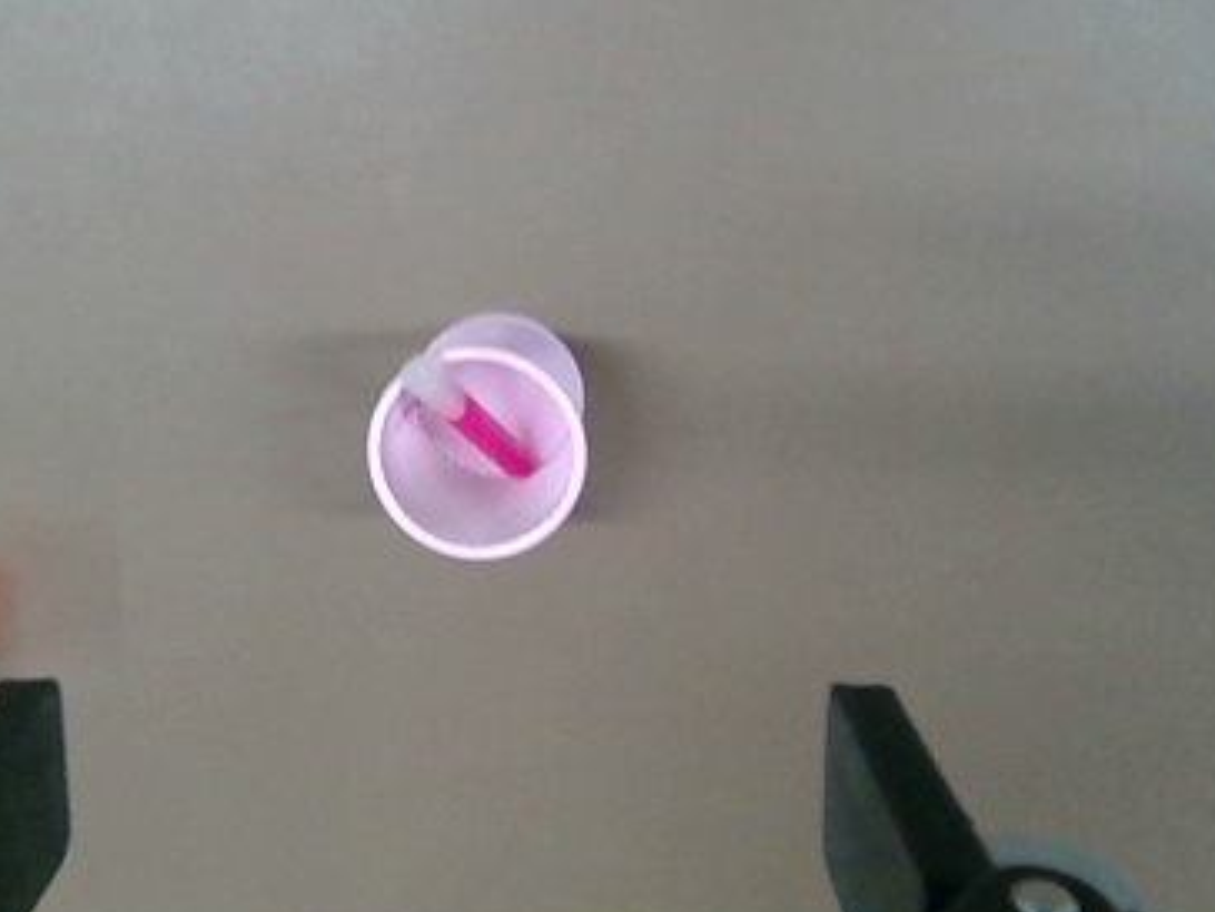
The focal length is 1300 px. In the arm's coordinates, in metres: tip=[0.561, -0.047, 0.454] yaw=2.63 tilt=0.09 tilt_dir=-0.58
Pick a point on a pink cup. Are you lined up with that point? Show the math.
Pink cup: pixel (438, 489)
Where the gripper would land: (593, 328)
Gap right in the picture ~ -0.070 m
Gap up in the picture ~ -0.068 m
Picture right, in the arm's axes = (cos(yaw), sin(yaw)) = (cos(2.63), sin(2.63)) = (-0.872, 0.490)
Picture up, in the arm's axes = (-sin(yaw), cos(yaw)) = (-0.490, -0.872)
Move = gap right * picture right + gap up * picture up = -0.070 * (-0.872, 0.490) + (-0.068) * (-0.490, -0.872) = (0.094, 0.025) m
Target = tip + move = (0.561, -0.047) + (0.094, 0.025) = (0.655, -0.022) m
Length of the move = sqrt(0.094**2 + 0.025**2) = 0.097 m
Lined up (within 0.02 m)? 0.097 >= 0.02, so no
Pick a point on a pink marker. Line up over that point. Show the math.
Pink marker: pixel (425, 379)
Where the gripper would land: (593, 328)
Gap right in the picture ~ -0.067 m
Gap up in the picture ~ -0.010 m
Picture right, in the arm's axes = (cos(yaw), sin(yaw)) = (cos(2.63), sin(2.63)) = (-0.872, 0.490)
Picture up, in the arm's axes = (-sin(yaw), cos(yaw)) = (-0.490, -0.872)
Move = gap right * picture right + gap up * picture up = -0.067 * (-0.872, 0.490) + (-0.010) * (-0.490, -0.872) = (0.063, -0.024) m
Target = tip + move = (0.561, -0.047) + (0.063, -0.024) = (0.624, -0.071) m
Length of the move = sqrt(0.063**2 + (-0.024)**2) = 0.067 m
Lined up already (within 0.02 m)? 0.067 >= 0.02, so no
